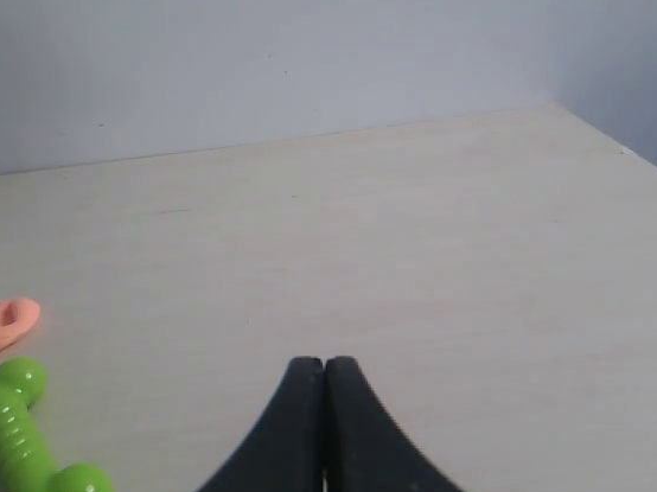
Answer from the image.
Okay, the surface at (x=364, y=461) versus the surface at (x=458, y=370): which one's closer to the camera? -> surface at (x=364, y=461)
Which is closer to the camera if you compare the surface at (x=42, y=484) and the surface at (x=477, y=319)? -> surface at (x=42, y=484)
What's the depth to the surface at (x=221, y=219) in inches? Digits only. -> 21.8
